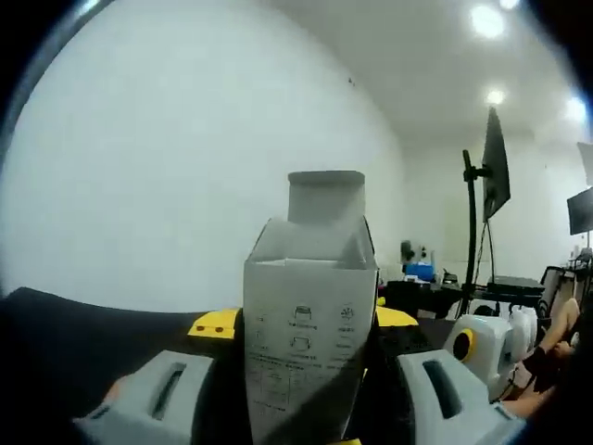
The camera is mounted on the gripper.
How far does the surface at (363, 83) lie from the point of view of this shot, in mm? Maybe 1440 millimeters.
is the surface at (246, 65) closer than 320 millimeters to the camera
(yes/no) No
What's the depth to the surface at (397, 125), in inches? Approximately 75.7 inches.
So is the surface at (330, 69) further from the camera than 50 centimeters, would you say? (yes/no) Yes
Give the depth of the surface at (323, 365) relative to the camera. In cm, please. 7.4 centimeters from the camera.
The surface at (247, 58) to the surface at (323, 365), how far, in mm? My estimate is 977 millimeters.
